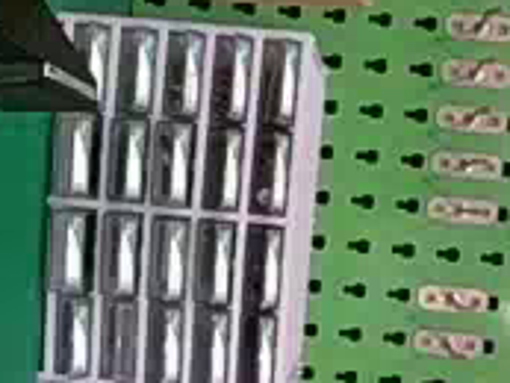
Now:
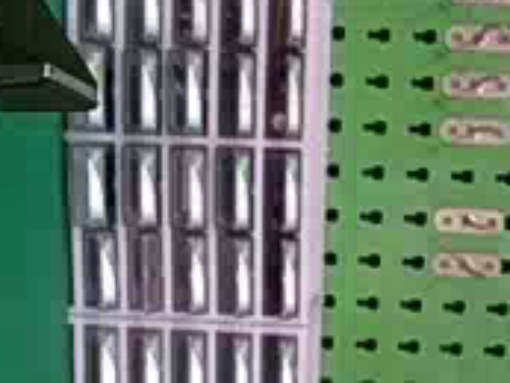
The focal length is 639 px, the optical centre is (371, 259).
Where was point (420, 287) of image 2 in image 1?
[399, 363]
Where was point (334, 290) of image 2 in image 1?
[312, 361]
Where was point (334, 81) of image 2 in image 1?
[324, 153]
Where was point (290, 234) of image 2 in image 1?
[268, 310]
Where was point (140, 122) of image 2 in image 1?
[123, 191]
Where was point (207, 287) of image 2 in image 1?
[181, 360]
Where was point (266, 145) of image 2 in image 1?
[250, 220]
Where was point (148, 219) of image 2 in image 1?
[125, 288]
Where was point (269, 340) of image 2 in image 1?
out of view
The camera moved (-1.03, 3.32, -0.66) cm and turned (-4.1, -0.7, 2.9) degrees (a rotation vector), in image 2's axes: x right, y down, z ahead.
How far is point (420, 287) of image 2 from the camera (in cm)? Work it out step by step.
Match in image 1: (399, 363)
Lens distortion: small
With the camera's turn undone = (399, 363) rotated by (4.1, 0.7, -2.9) degrees = (411, 315)
Disparity in y = 315 − 287 = 28 px
Pixels from centre = 315 − 259 = 56 px
Depth = (focal length × move down − pixels from centre × move ahead) ÷ disparity = (639 × 3.32 − 56 × (-0.66)) ÷ 28 = (2121.48 − (-36.96)) ÷ 28 = 2158.44 ÷ 28 = 77.1 cm
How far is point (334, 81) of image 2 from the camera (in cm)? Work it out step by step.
Match in image 1: (324, 153)
Lens distortion: small
With the camera's turn undone = (324, 153) rotated by (4.1, 0.7, -2.9) degrees = (325, 108)
Disparity in y = 108 − 81 = 27 px
Pixels from centre = 108 − 259 = -151 px
Depth = (focal length × move down − pixels from centre × move ahead) ÷ disparity = (639 × 3.32 − (-151) × (-0.66)) ÷ 27 = (2121.48 − 99.66) ÷ 27 = 2021.82 ÷ 27 = 74.9 cm
